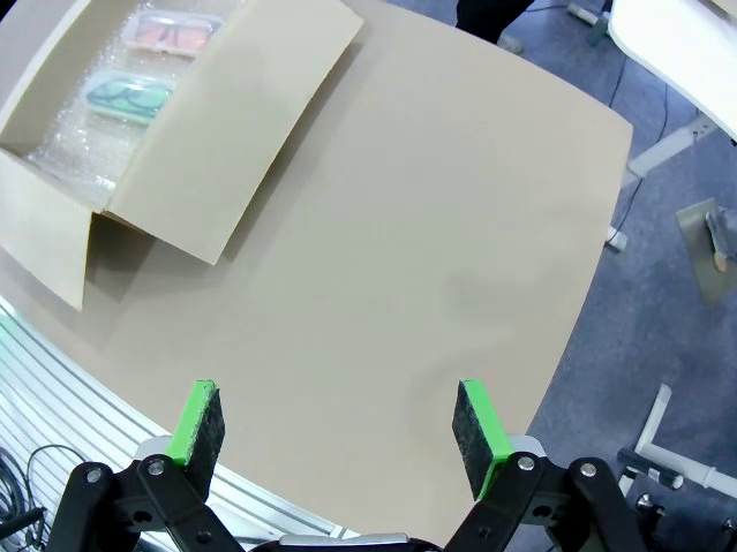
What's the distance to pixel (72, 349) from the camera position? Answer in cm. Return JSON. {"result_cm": 42.4}
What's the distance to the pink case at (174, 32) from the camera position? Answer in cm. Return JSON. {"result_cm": 44.1}
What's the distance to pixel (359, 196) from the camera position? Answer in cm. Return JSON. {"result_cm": 44.0}
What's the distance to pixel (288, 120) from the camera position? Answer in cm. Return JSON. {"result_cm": 41.8}
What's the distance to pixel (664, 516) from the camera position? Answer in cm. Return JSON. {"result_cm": 116.7}
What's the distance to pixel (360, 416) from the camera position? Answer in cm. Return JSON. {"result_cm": 41.4}
